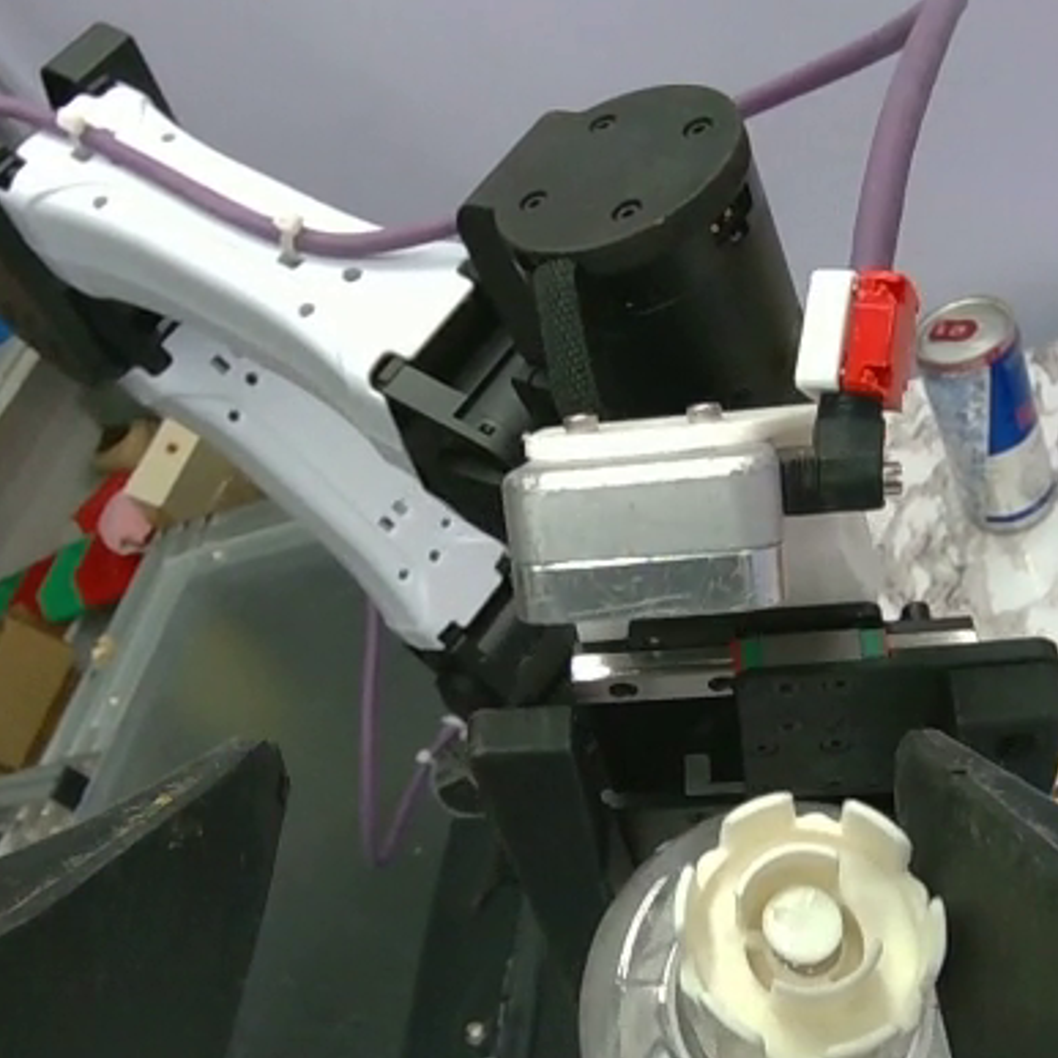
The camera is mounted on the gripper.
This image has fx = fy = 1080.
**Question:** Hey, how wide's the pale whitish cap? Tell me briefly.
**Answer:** Around 2.9cm across.

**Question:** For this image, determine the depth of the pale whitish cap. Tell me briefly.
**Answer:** I'd say 11.8cm.

